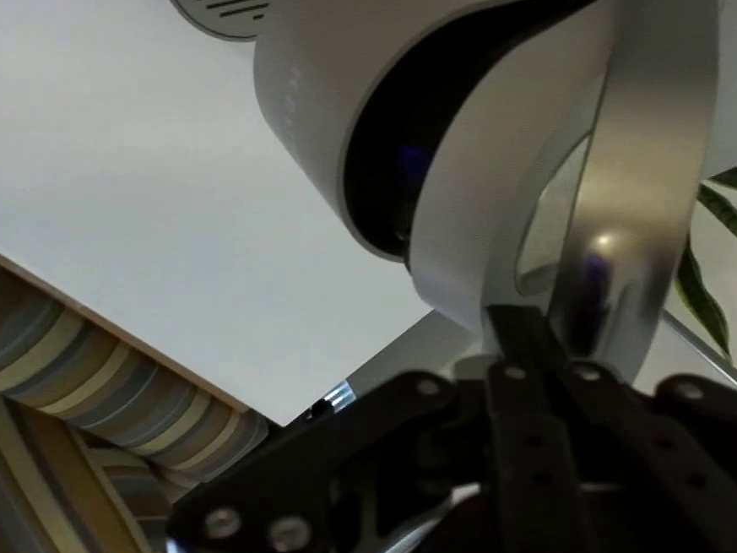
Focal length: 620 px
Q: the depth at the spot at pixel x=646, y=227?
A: ~14.0 centimetres.
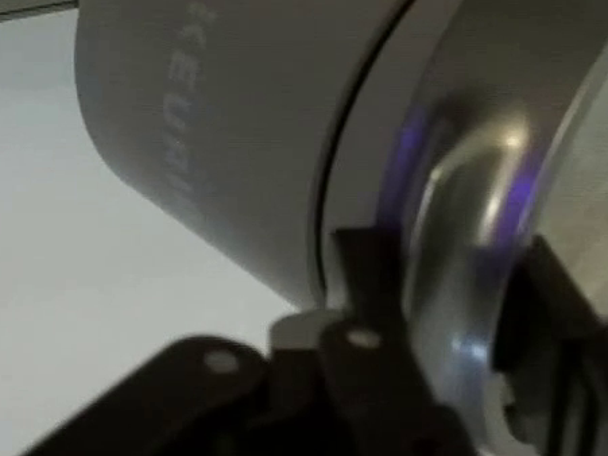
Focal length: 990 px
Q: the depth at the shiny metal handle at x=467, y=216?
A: ~16.3 centimetres.
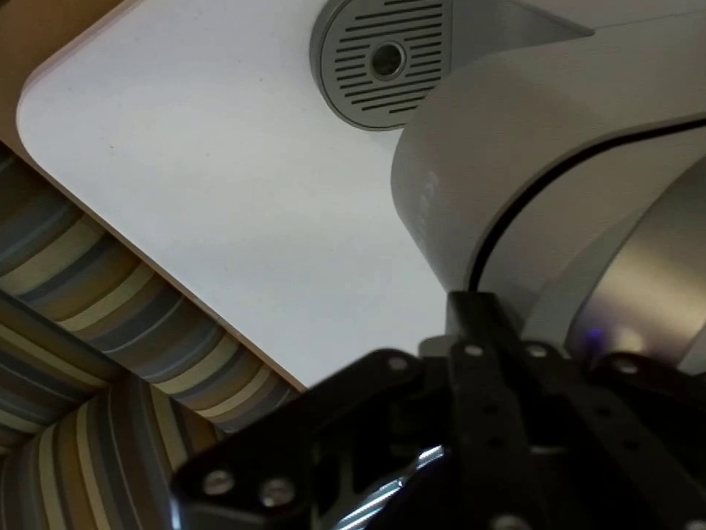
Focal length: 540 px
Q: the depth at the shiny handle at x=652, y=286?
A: ~13.8 centimetres.
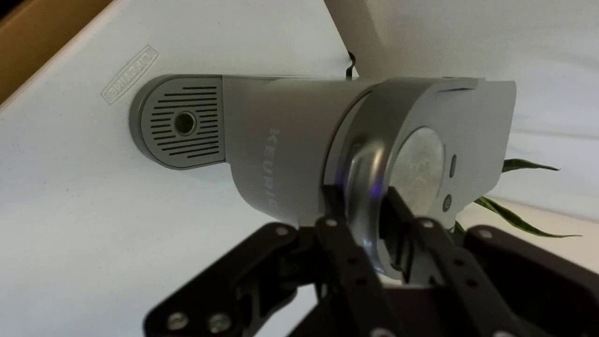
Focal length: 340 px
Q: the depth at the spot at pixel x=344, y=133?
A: ~16.9 centimetres.
